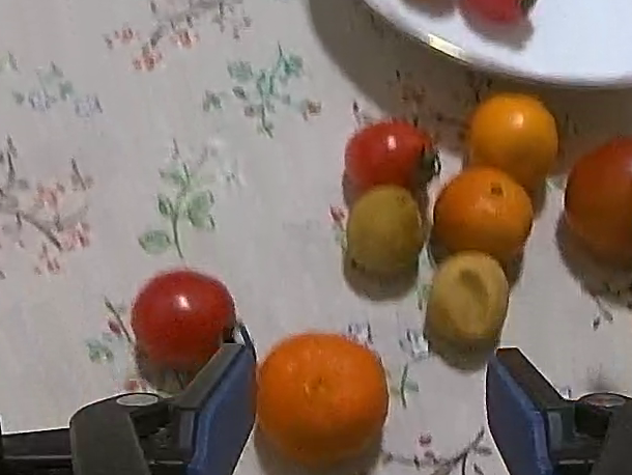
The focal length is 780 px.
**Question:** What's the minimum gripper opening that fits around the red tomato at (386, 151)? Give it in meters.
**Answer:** 0.03 meters.

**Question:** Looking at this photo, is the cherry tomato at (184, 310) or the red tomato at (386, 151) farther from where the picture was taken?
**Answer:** The red tomato.

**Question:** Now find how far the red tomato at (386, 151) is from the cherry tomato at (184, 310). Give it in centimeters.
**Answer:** 8 centimeters.

